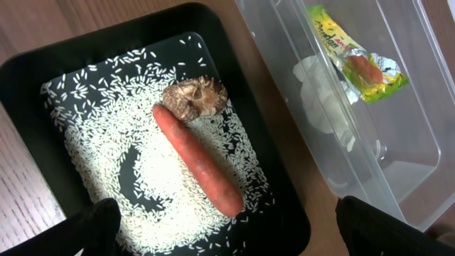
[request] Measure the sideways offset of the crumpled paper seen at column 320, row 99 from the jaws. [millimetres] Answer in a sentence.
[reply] Centering the tool tip on the crumpled paper seen at column 320, row 99 calls for a sideways translation of 84 millimetres right.
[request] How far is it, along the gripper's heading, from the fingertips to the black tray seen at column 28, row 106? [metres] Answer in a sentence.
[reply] Along the gripper's pointing direction, the black tray seen at column 28, row 106 lies ahead of the fingertips by 0.110 metres.
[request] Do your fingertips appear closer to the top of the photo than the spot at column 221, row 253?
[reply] Yes.
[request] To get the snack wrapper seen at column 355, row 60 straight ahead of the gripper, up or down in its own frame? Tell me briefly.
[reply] Move the gripper up.
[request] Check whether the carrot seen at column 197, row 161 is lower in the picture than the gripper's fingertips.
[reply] No.
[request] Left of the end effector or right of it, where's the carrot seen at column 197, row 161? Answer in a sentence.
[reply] For alignment with the carrot seen at column 197, row 161, the direction of travel is left.
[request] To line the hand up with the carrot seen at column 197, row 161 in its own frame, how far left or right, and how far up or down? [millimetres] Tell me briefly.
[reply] You'd move 29 millimetres left and 54 millimetres down.
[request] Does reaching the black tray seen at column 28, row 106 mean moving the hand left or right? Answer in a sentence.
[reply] Horizontally, the black tray seen at column 28, row 106 is offset from the gripper to the left.
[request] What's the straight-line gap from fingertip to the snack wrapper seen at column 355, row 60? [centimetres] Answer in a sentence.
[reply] From the fingertips, the distance to the snack wrapper seen at column 355, row 60 comes to 22.5 centimetres.
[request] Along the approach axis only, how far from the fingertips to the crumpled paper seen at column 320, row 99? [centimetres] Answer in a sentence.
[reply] The forward offset of the crumpled paper seen at column 320, row 99 from the gripper's fingertips along the gripper's axis is 13.1 centimetres.
